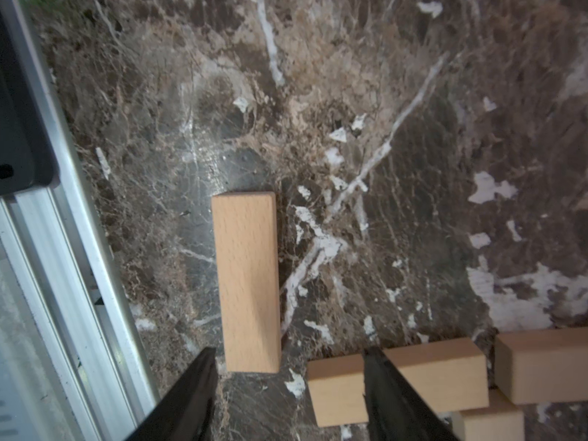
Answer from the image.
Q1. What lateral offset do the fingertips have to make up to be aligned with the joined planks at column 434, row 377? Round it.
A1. From here, 0.07 meters to the right.

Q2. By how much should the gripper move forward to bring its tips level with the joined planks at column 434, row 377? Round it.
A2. Around 0.02 meters forward.

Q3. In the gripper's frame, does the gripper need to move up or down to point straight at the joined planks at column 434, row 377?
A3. Shift down.

